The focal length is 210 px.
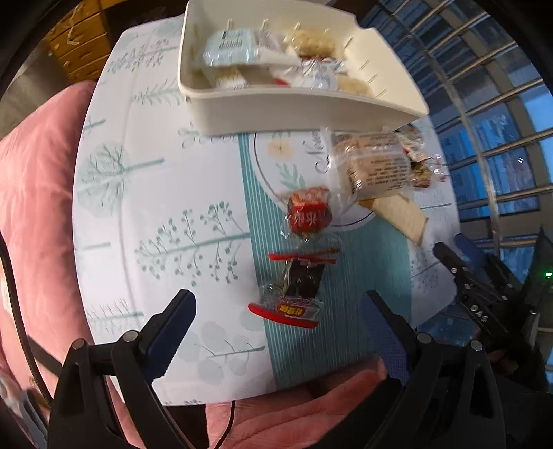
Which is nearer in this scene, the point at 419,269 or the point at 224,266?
the point at 224,266

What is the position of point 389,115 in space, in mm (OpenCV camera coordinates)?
(142, -146, 208)

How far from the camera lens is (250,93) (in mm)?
139

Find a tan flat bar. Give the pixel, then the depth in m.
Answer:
[397, 214], 0.253 m

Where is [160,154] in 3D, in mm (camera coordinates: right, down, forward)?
(-128, -89, 204)

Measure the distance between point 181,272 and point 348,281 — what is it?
191mm

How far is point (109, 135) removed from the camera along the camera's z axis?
187 millimetres

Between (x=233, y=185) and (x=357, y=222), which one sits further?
(x=357, y=222)

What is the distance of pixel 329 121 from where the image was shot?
8.81 inches

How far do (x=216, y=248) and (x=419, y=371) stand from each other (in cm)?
19.8

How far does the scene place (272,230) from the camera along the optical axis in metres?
0.23

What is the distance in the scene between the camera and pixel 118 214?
0.611 ft

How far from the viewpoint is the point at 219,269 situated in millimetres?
210

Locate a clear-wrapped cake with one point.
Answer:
[373, 162]

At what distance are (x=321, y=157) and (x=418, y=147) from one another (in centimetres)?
19.0

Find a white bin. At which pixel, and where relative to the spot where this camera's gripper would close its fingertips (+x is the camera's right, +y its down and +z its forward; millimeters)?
[304, 104], offset (28, -154, 39)

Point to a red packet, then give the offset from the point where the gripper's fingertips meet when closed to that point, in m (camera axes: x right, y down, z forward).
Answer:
(308,211), offset (0.033, -0.056, 0.077)

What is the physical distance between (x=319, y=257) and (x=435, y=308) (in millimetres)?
275

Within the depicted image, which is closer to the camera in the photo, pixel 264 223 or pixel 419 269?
pixel 264 223

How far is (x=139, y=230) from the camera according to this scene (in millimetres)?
192

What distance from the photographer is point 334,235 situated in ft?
0.80
